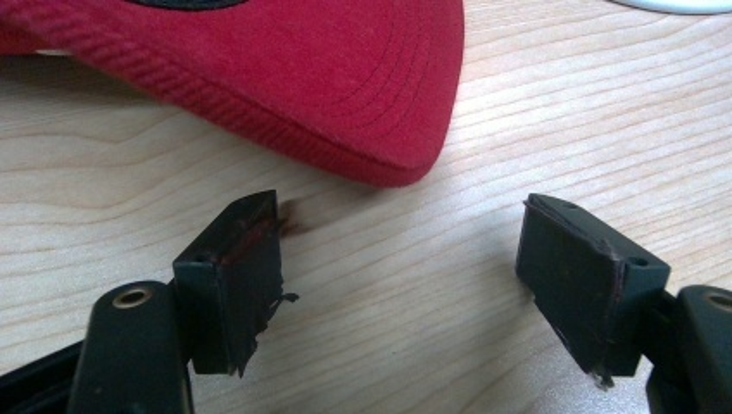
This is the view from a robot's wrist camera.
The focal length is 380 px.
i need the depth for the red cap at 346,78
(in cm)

12.7 cm

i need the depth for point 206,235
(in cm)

7.2 cm

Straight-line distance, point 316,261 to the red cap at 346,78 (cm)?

6.3 cm

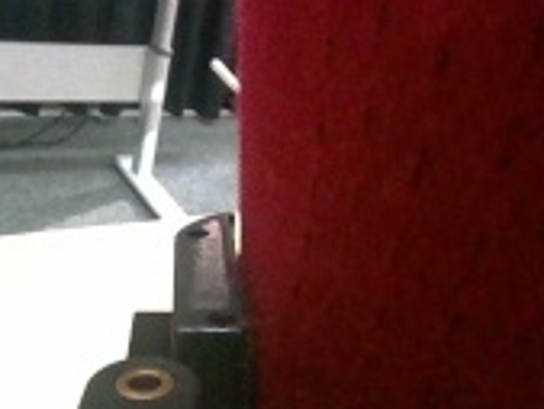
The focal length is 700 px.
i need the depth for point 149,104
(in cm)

179.0 cm

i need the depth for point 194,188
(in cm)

199.1 cm

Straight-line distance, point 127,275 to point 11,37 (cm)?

145.0 cm

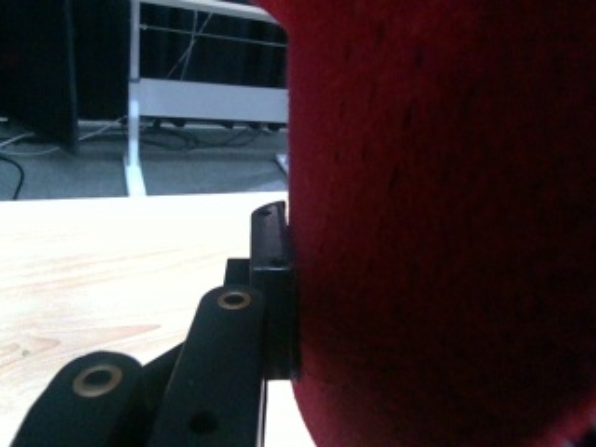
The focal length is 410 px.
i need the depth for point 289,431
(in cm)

26.2 cm

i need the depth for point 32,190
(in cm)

131.8 cm

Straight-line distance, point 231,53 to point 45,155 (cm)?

87.4 cm

